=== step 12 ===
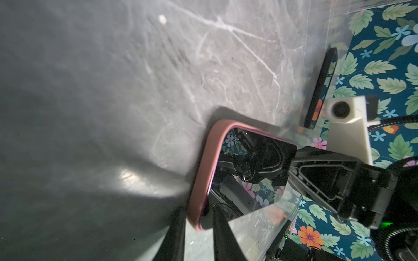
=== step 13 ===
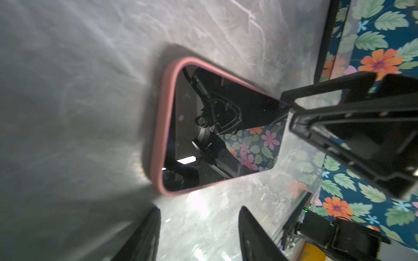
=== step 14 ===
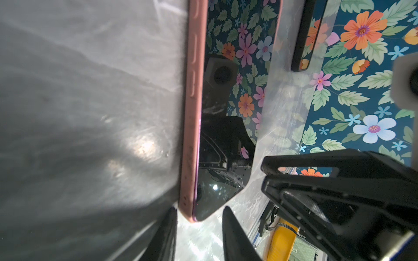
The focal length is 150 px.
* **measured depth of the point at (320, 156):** 0.129 m
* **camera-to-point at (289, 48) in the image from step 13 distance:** 0.171 m
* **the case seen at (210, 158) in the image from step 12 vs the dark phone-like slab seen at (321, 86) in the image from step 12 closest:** the case
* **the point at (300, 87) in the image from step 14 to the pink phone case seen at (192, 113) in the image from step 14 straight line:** 0.310 m
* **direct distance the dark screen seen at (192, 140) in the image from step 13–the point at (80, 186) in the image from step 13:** 0.058 m
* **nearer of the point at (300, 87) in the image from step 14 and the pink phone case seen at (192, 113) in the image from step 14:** the pink phone case seen at (192, 113) in the image from step 14
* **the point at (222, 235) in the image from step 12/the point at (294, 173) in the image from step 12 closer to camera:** the point at (222, 235) in the image from step 12
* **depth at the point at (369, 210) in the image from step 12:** 0.165 m
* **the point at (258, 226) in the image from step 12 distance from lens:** 0.247 m
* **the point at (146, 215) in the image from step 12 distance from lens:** 0.077 m
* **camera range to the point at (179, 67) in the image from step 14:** 0.070 m
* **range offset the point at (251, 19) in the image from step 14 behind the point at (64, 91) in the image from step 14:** 0.049 m
